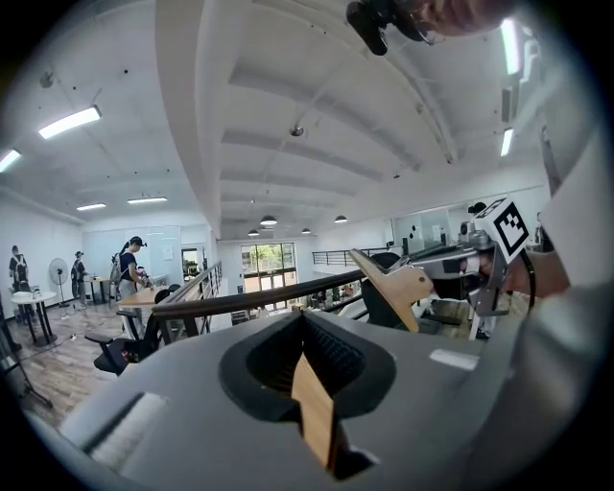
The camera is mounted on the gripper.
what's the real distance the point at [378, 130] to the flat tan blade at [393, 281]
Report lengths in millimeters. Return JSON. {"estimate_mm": 4250}
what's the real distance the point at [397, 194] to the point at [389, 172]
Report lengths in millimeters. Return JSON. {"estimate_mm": 1178}
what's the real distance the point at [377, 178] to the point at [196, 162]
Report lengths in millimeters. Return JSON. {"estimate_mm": 6494}
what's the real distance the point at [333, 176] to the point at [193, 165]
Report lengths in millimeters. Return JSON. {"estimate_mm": 5130}
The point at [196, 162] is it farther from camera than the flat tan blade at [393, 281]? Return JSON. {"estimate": true}
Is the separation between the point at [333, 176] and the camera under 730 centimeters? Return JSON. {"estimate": true}
